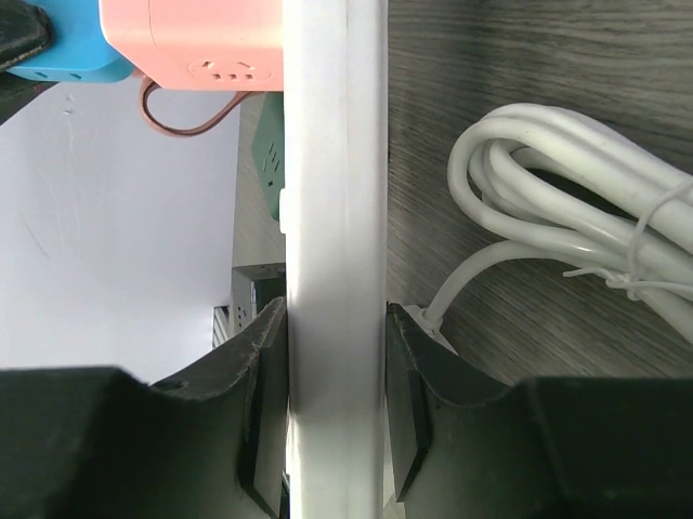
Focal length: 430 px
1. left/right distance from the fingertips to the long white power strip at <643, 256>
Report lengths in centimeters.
right 7.2 centimeters
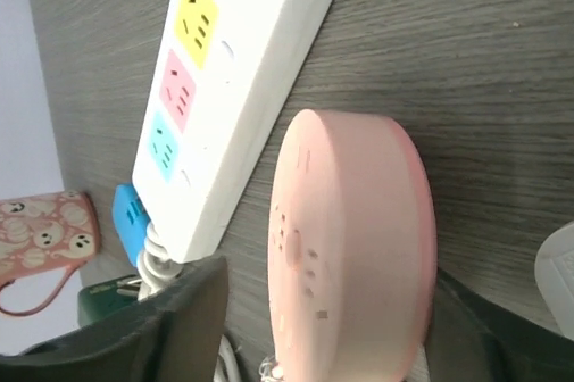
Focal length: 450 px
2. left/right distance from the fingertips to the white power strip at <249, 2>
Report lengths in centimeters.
left 3.0 centimeters
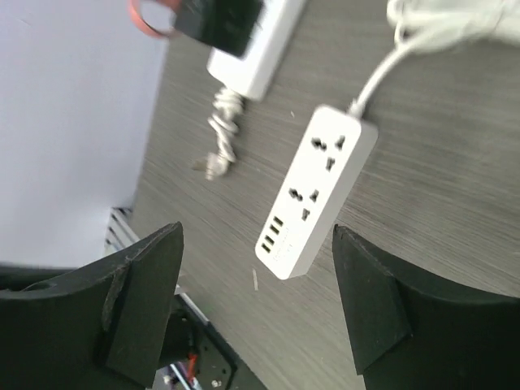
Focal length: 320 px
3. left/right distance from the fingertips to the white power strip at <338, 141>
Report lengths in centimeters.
right 6.4 centimeters
